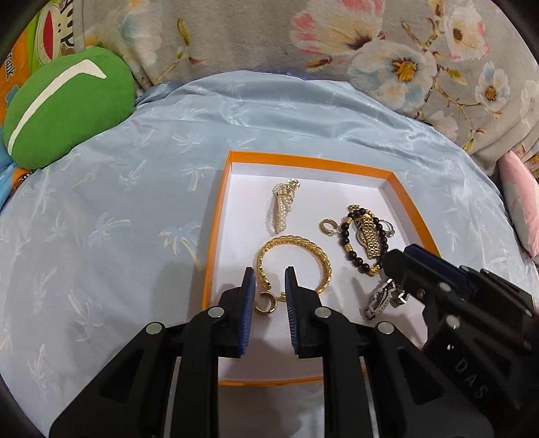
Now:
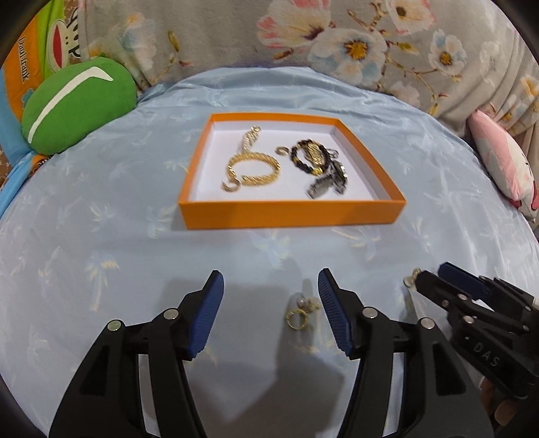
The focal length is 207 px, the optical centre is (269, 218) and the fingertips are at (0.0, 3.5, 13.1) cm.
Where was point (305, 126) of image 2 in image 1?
[352, 178]
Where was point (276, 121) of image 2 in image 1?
[316, 169]
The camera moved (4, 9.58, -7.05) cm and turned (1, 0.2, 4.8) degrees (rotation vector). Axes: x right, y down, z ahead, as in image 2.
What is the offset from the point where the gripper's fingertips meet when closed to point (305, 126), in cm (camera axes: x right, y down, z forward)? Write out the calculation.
Same point in image 1: (352, 178)
Lens distortion: too large to triangulate
Depth: about 30.9 cm
Right of the camera: about 5.8 cm
Down from the camera: about -15.1 cm
Offset = (right, down, depth) - fingertips = (5.8, -15.1, 30.9) - (0.0, 3.5, 13.1) = (5.8, -18.6, 17.8) cm
Between the fingers? no
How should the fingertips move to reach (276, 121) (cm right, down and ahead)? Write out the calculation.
Same point in image 1: (316, 169)
Lens distortion: too large to triangulate
Depth: about 30.1 cm
Right of the camera: about 1.1 cm
Down from the camera: about -15.3 cm
Offset = (right, down, depth) - fingertips = (1.1, -15.3, 30.1) - (0.0, 3.5, 13.1) = (1.1, -18.8, 17.0) cm
Between the fingers? no
